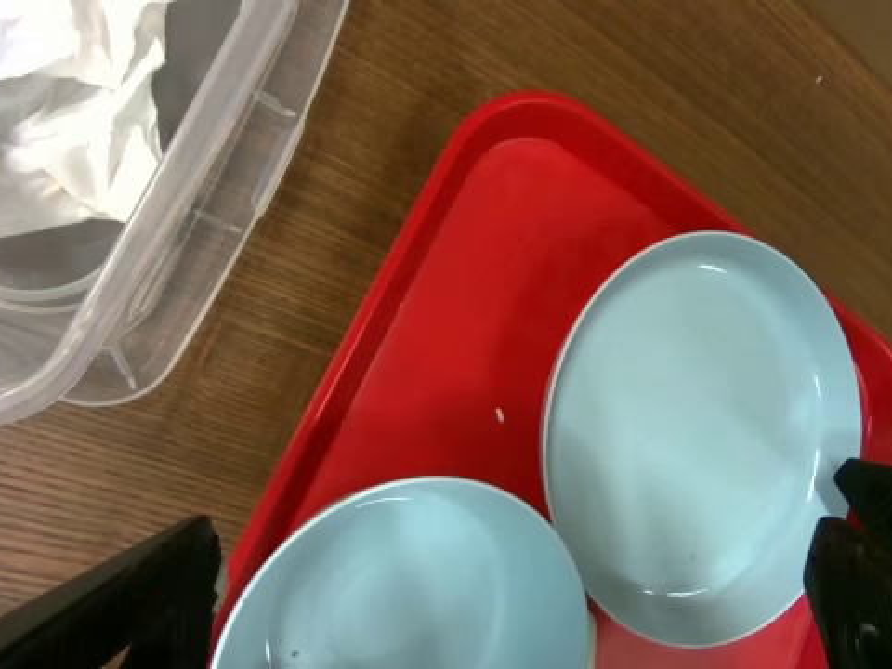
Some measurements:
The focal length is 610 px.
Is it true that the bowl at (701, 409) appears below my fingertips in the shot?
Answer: no
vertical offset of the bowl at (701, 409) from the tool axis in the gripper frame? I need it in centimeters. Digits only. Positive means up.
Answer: -8.9
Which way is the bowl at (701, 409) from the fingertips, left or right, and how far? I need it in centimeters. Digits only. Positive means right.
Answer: +8.9
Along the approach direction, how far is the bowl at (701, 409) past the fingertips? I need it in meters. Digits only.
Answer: 0.178
